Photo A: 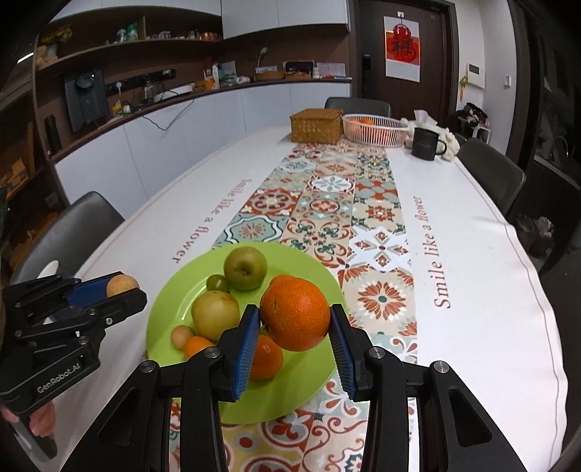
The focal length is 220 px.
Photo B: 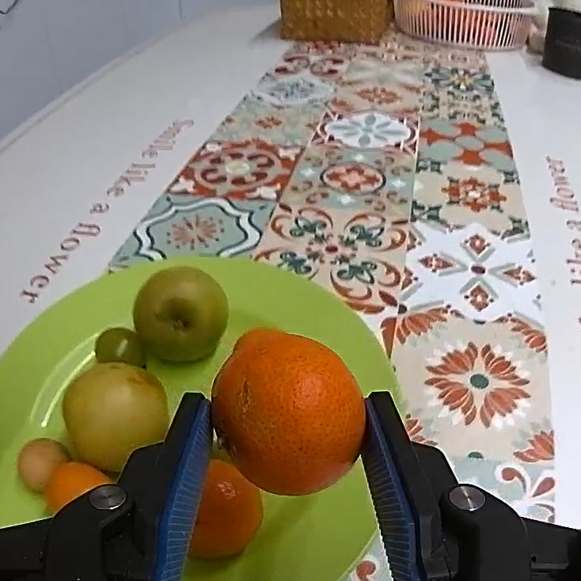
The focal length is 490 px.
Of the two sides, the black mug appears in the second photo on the right.
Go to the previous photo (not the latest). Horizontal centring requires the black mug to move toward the left.
